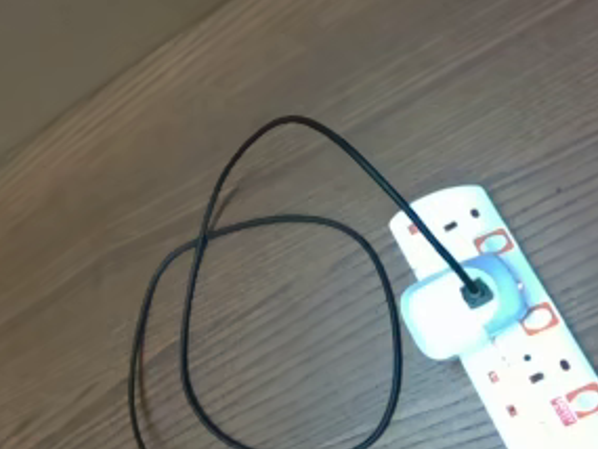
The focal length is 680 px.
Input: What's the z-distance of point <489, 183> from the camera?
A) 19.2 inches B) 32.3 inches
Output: A
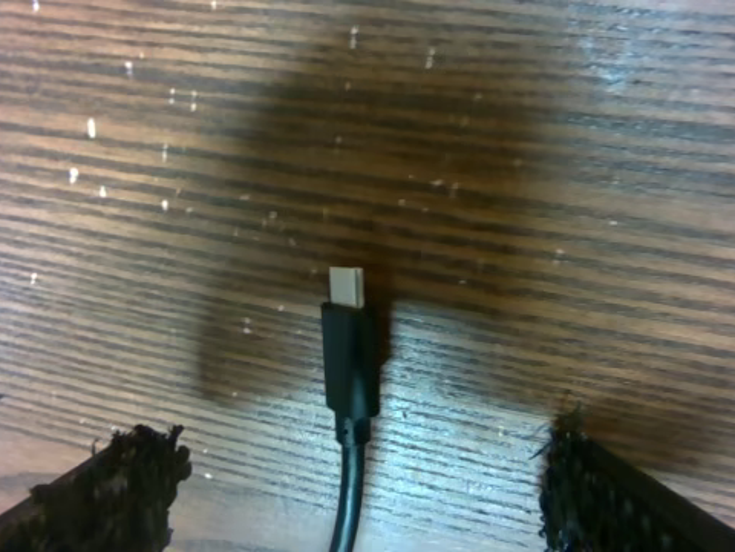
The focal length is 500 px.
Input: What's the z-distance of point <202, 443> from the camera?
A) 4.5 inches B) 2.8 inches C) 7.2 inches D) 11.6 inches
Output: A
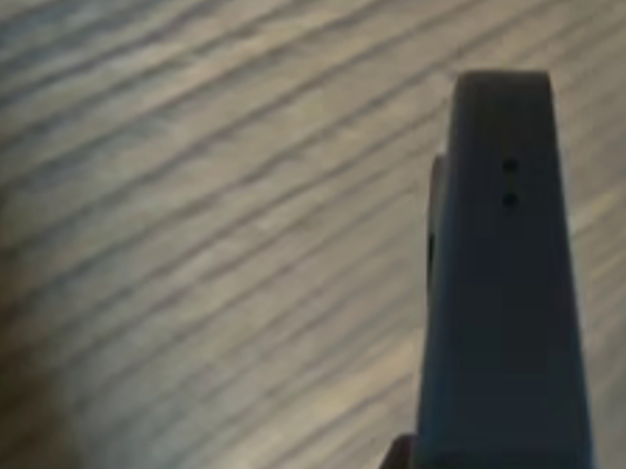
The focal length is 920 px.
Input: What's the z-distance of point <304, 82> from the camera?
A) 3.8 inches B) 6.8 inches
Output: B
